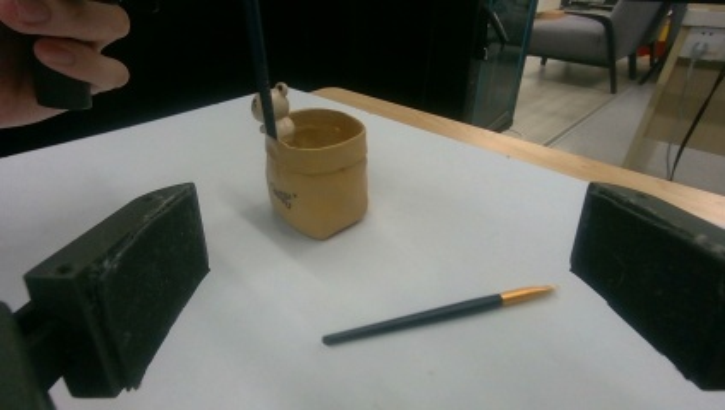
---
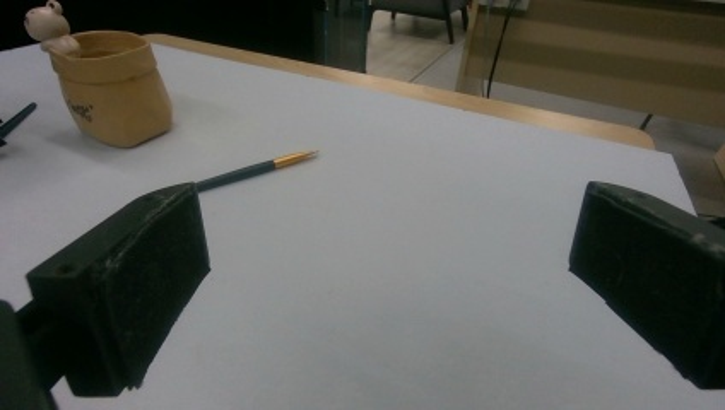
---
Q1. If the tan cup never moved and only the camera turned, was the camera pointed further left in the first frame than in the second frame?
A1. Yes.

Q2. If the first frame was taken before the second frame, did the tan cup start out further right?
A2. Yes.

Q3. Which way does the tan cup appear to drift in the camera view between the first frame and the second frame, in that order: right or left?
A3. Left.

